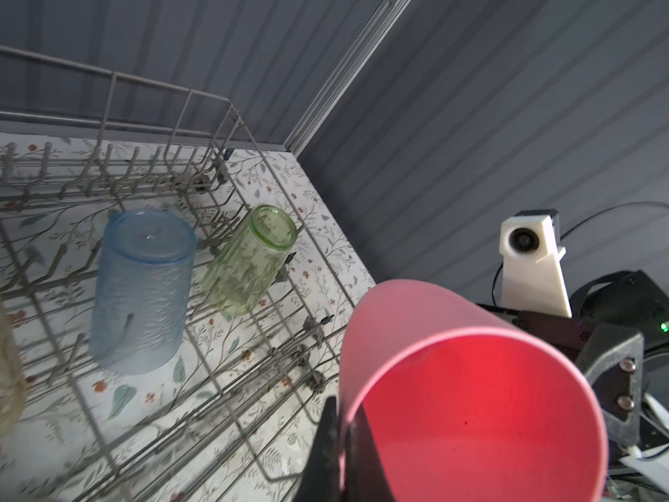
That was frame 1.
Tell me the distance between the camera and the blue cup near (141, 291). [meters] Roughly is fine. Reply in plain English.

Its depth is about 0.23 m.

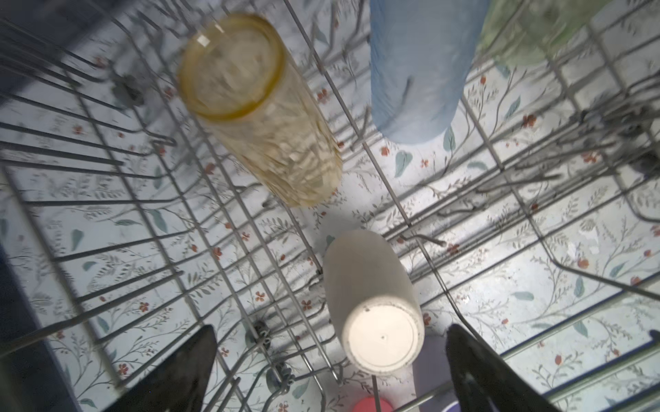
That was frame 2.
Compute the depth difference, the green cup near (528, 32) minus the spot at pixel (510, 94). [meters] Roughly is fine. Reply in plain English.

Something like -0.07 m.

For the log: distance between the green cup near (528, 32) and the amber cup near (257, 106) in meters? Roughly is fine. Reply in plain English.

About 0.24 m, straight-line.

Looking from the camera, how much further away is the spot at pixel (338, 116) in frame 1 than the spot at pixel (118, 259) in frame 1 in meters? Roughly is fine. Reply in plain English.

Around 0.53 m deeper.

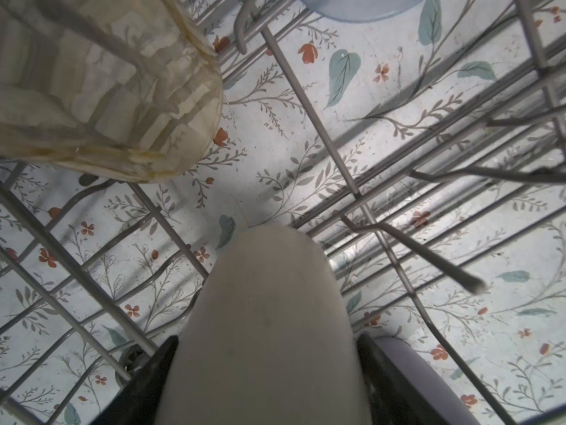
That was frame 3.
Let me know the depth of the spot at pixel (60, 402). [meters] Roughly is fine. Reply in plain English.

Estimated at 0.22 m.

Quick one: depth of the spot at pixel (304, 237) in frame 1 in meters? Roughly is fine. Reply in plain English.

That's 0.65 m.

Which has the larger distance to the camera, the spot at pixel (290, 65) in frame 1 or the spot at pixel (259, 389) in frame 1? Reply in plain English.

The spot at pixel (290, 65) in frame 1.

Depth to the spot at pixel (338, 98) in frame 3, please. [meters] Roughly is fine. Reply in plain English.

Depth: 0.16 m.

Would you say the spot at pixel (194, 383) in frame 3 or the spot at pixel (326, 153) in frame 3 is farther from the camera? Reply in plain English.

It's the spot at pixel (326, 153) in frame 3.

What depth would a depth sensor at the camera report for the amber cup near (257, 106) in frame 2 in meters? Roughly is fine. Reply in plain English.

0.11 m from the camera.

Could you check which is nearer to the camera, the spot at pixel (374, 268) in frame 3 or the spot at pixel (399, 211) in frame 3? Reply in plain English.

It's the spot at pixel (399, 211) in frame 3.

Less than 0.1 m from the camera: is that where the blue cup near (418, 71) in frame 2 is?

No

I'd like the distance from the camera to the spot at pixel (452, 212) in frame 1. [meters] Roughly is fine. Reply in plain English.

The depth is 0.65 m.

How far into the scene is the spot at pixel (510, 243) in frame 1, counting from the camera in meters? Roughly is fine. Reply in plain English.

It's 0.22 m away.

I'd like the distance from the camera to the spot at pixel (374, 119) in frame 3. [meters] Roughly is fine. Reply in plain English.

That's 0.17 m.

